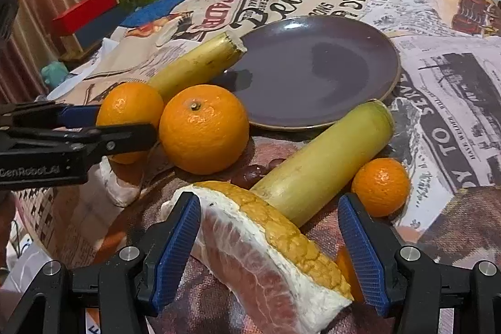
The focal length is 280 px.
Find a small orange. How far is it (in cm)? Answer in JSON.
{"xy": [203, 123], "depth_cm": 17.8}
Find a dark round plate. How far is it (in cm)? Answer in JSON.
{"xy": [304, 70], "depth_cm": 28.5}
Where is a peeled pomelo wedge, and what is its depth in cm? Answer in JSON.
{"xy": [291, 291], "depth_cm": 10.1}
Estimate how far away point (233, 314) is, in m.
0.120
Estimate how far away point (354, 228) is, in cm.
9.3
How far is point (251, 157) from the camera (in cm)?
20.6
